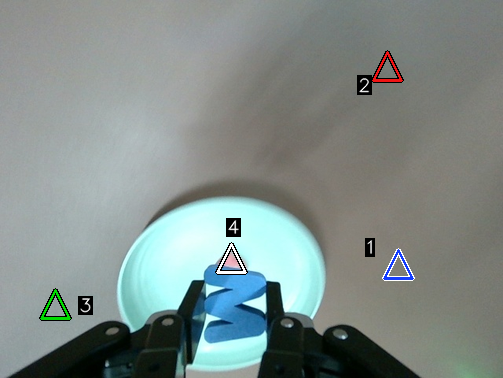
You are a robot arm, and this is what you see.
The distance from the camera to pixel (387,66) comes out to 10.4 inches.
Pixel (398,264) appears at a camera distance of 13.5 inches.
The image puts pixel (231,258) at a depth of 11.9 inches.
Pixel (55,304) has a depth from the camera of 12.0 inches.
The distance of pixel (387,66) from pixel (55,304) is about 15.3 inches.
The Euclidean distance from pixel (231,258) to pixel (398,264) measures 7.5 inches.
